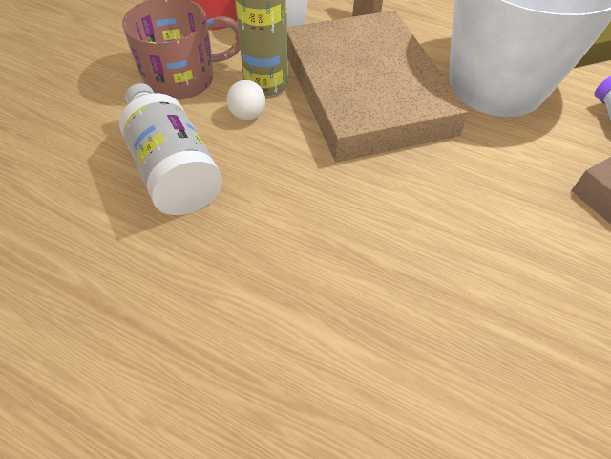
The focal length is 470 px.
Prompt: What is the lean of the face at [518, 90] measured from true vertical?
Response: Roughly 11°

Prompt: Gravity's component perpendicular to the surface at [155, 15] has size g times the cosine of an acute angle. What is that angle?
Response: Roughly 89°

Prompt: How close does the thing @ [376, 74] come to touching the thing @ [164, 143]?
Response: Roughly 4.8 inches

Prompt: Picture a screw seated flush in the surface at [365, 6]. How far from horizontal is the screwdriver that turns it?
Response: Roughly 0°

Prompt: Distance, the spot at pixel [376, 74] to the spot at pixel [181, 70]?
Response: Roughly 8.5 inches

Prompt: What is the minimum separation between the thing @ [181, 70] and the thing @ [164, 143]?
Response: Roughly 1.0 inches

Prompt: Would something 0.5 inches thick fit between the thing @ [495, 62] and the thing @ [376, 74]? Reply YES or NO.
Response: YES

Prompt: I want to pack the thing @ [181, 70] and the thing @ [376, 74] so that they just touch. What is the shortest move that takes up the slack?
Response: Roughly 2.1 inches

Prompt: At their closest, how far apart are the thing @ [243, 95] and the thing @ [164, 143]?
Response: Roughly 1.9 inches

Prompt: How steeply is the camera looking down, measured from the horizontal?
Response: Roughly 55°

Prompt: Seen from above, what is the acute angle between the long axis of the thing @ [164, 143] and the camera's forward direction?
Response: Roughly 30°

